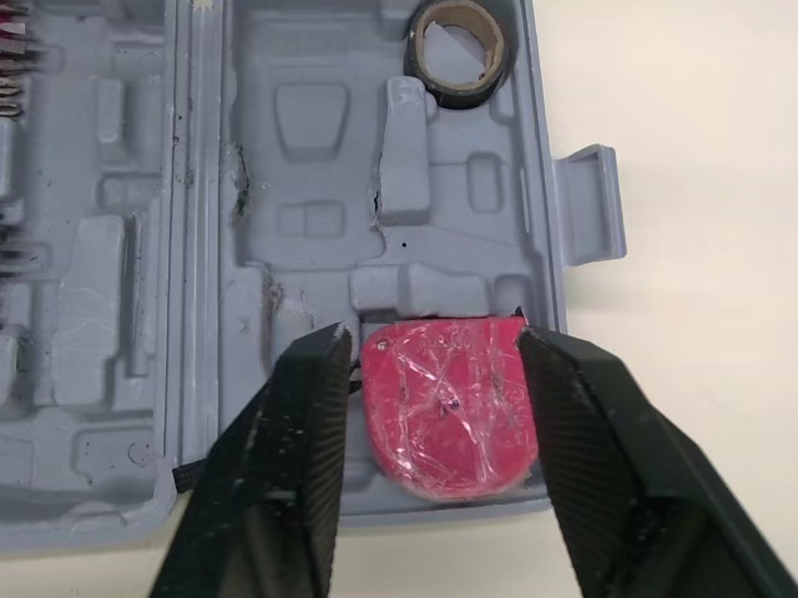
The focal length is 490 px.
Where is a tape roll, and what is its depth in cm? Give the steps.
Position in the image: (486, 28)
Edges: (405, 54), (509, 54)
Size in pixels = 509 - 405 = 104 px
Physical size ≈ 4.1 cm
Depth = focal length · physical size / size in pixels = 490 · 4.1 / 104 = 19.3 cm
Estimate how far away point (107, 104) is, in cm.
17.3
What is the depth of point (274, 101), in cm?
18.4
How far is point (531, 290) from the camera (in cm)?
18.1
